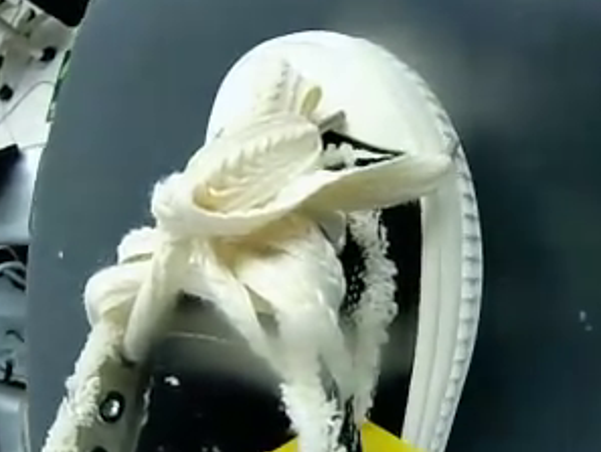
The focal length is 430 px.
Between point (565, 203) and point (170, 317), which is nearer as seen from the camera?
point (170, 317)

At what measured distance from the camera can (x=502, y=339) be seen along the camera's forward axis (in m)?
0.170

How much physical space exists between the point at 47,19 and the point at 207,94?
1713 millimetres

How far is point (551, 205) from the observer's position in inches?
6.95

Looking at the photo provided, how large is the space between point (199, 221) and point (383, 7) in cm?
18.4

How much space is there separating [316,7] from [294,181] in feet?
0.547

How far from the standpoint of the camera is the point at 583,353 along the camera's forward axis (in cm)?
16.0

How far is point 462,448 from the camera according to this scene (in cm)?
16.4

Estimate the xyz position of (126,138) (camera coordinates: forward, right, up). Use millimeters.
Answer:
(233, -102, 52)

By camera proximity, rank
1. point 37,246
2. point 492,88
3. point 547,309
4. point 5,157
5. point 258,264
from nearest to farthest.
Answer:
point 258,264 < point 547,309 < point 492,88 < point 37,246 < point 5,157

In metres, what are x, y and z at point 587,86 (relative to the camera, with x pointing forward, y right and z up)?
(0.183, 0.150, 0.080)

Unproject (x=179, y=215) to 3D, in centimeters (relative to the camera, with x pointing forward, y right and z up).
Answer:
(9.5, -2.8, 0.3)

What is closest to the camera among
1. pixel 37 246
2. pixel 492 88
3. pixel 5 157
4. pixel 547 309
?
pixel 547 309

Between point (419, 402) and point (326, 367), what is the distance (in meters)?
0.038

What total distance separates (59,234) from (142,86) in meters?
0.101

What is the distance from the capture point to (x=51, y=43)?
1335 millimetres

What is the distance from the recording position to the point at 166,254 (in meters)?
0.098

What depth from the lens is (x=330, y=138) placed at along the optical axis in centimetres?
12.0

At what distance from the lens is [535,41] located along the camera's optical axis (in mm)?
194

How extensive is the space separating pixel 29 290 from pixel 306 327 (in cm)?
22.5

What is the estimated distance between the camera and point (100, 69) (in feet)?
0.828

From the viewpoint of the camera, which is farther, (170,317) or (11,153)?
(11,153)

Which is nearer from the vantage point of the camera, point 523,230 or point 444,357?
point 444,357
